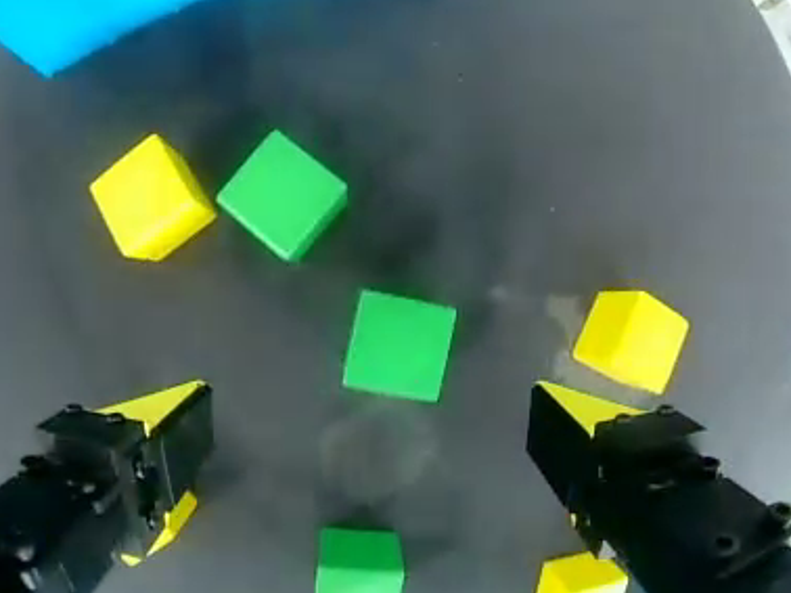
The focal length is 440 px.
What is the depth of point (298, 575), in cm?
13.8
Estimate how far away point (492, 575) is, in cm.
14.2
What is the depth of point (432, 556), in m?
0.143
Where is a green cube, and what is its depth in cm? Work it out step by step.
Location: (398, 344)
Edges: (350, 338), (449, 358)
Span in pixels = √((449 − 350)² + (358 − 338)²) = 101 px
Actual span ≈ 2.9 cm
Distance from the camera = focal length × actual span / span in pixels = 440 × 2.9 / 101 = 12.6 cm
